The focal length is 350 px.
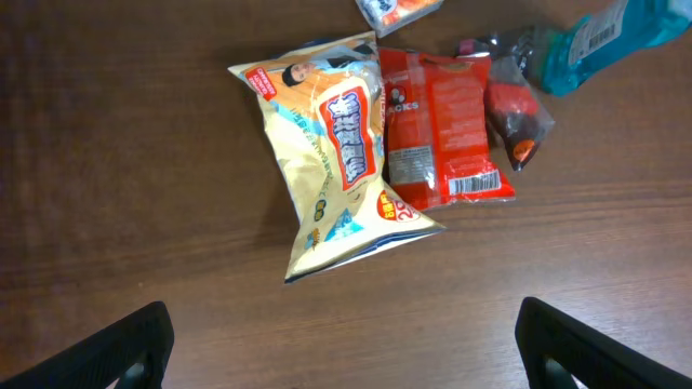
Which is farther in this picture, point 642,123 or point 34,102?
point 642,123

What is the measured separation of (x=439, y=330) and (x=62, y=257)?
0.344 metres

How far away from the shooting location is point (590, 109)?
37.0 centimetres

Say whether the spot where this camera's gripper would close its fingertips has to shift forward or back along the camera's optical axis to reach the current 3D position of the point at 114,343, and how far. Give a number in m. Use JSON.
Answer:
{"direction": "back", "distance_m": 0.023}

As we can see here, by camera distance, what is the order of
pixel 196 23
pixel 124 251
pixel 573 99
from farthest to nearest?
pixel 573 99 → pixel 196 23 → pixel 124 251

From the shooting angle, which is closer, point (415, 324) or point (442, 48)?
point (415, 324)

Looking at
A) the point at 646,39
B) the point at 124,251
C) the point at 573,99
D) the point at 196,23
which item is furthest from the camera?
the point at 573,99

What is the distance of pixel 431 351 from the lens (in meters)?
0.329

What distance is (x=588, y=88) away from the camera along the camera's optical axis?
37.2cm

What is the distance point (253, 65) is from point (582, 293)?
381mm

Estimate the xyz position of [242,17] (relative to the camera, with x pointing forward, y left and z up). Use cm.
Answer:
(33.8, 10.1, 17.2)

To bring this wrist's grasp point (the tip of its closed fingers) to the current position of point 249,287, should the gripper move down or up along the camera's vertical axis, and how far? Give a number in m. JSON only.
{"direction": "down", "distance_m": 0.050}

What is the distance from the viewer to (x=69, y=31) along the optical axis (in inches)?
12.55

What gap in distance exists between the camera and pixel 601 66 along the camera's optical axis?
30.1 centimetres

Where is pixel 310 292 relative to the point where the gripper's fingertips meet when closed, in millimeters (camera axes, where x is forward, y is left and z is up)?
(226, 32, -55)

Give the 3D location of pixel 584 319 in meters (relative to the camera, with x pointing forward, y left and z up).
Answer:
(0.349, -0.238, -0.124)

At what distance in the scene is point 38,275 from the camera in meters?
0.297

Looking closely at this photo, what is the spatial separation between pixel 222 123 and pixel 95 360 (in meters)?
0.286

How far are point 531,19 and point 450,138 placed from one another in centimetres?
19.3

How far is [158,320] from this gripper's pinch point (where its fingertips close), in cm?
4.8

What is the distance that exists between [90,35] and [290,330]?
328 mm

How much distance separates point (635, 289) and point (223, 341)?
0.410 meters

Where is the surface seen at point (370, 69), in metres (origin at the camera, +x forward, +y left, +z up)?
(0.285, -0.019, 0.102)

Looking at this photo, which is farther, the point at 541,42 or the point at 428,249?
the point at 541,42

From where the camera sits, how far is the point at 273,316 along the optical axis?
31.6cm

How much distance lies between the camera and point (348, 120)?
11.48 inches

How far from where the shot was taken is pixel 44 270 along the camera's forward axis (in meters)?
0.298
